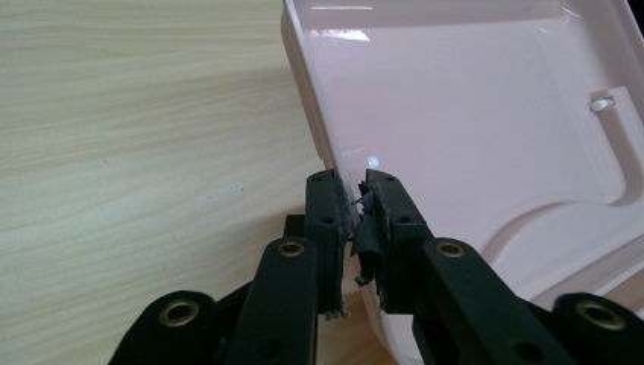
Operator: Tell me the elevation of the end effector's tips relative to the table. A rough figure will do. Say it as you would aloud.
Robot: thirteen centimetres
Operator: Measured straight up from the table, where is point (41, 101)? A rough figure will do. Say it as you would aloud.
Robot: zero centimetres
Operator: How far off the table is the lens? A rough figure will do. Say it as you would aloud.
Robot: twenty-three centimetres
